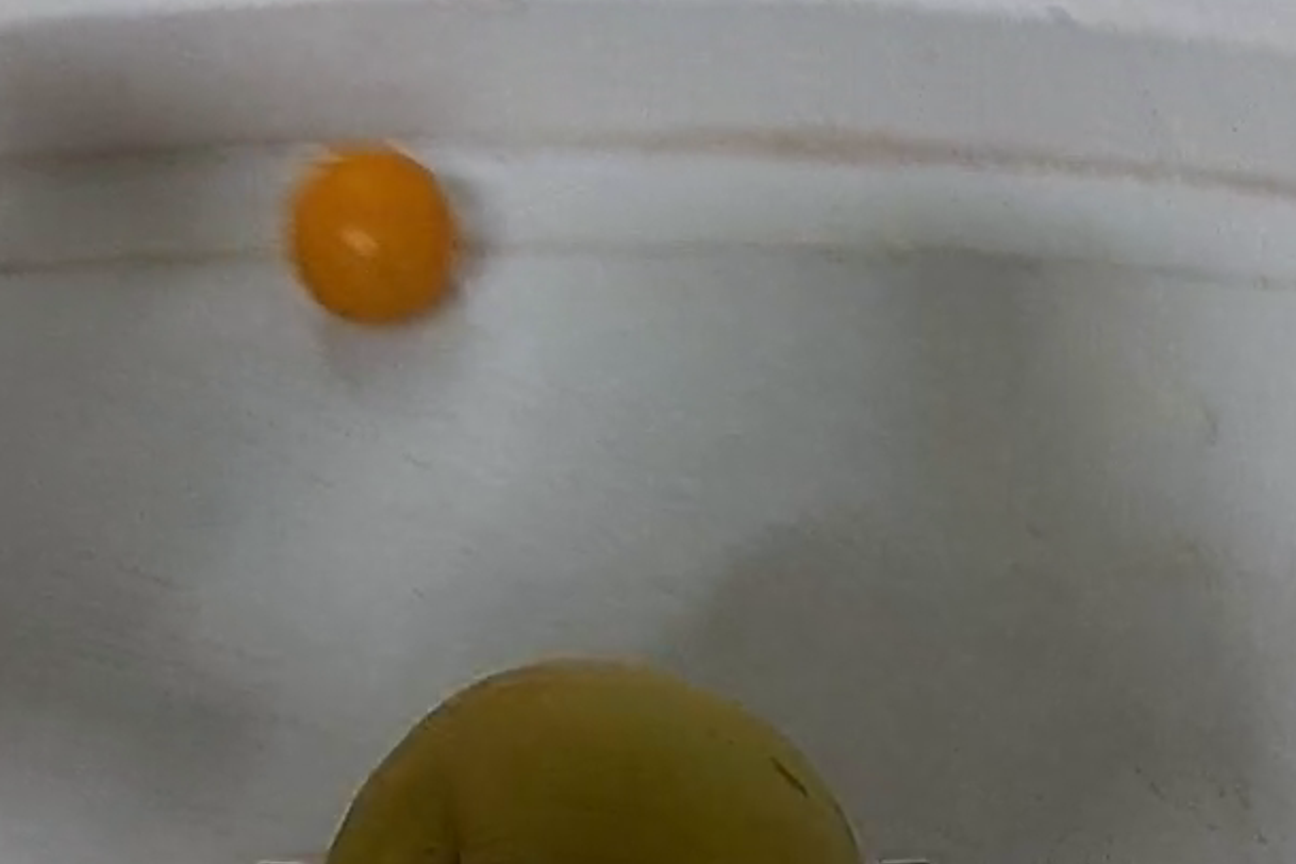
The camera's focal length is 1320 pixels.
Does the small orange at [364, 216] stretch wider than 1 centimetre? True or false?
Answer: True.
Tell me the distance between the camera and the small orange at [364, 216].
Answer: 23.1 centimetres or so.
